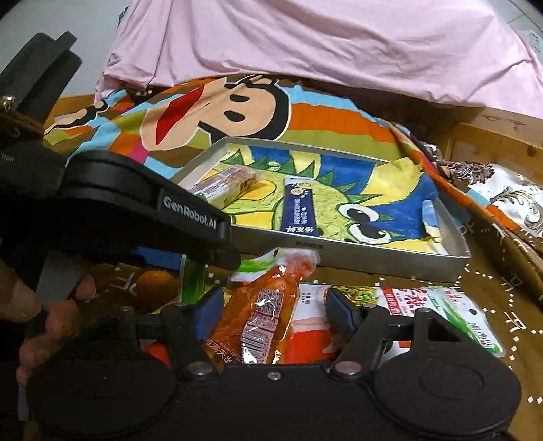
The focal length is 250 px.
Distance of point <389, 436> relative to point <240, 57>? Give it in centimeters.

77.4cm

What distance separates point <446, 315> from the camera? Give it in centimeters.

13.7cm

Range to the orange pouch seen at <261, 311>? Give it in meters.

0.128m

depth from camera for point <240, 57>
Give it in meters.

0.582m

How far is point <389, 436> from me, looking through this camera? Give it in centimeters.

3.3cm

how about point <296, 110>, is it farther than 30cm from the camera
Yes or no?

yes

